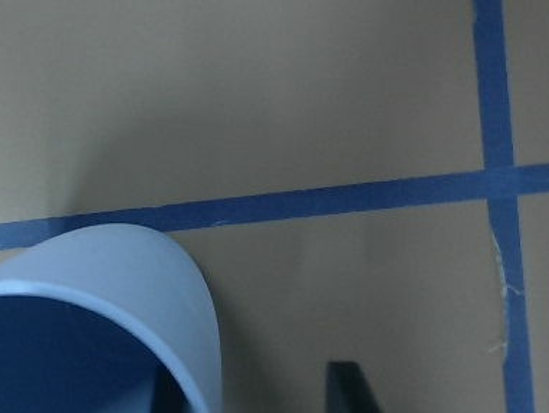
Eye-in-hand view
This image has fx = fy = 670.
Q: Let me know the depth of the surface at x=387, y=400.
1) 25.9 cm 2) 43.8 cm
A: 1
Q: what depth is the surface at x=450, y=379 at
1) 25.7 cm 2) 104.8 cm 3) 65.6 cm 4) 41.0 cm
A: 1
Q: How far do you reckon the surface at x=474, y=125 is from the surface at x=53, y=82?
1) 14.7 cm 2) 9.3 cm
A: 1
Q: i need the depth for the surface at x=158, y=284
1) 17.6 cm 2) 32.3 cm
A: 1
